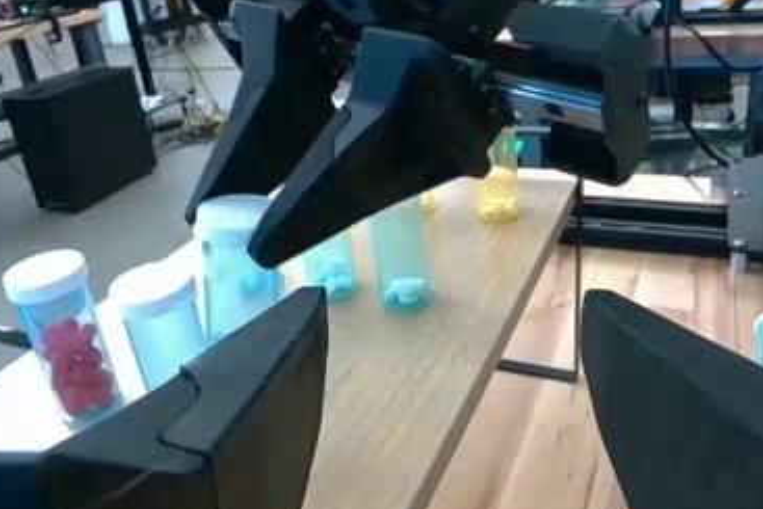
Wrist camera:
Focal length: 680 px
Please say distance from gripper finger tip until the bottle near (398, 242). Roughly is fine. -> 18 centimeters
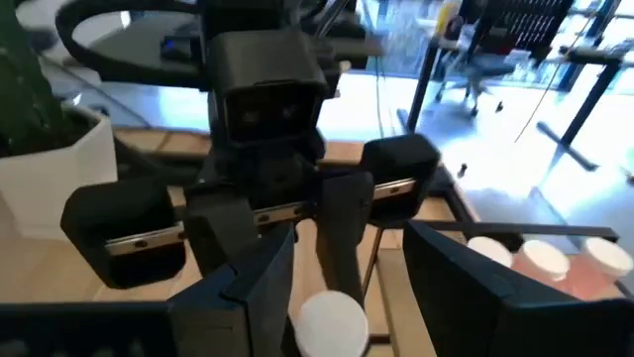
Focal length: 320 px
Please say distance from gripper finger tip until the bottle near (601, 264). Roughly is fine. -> 19 centimeters
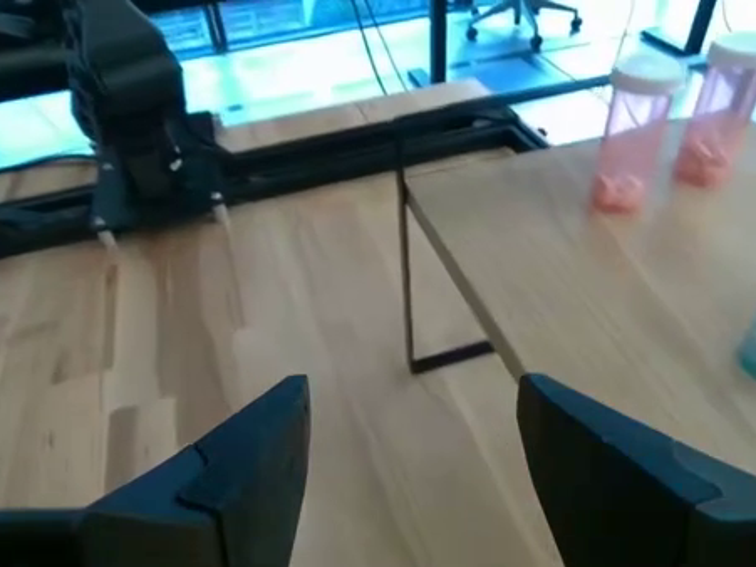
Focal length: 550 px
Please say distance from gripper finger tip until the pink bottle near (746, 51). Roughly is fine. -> 21 centimeters
